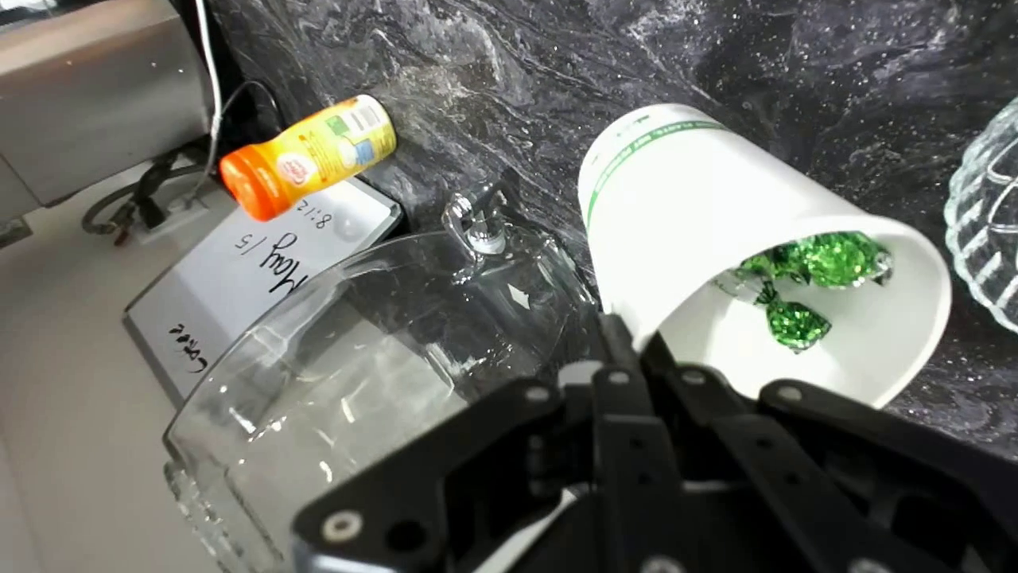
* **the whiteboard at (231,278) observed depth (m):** 0.789
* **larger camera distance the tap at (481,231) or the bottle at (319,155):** bottle
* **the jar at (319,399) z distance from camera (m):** 0.438
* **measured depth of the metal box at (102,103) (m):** 0.851
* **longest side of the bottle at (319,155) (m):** 0.177
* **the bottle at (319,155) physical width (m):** 0.070
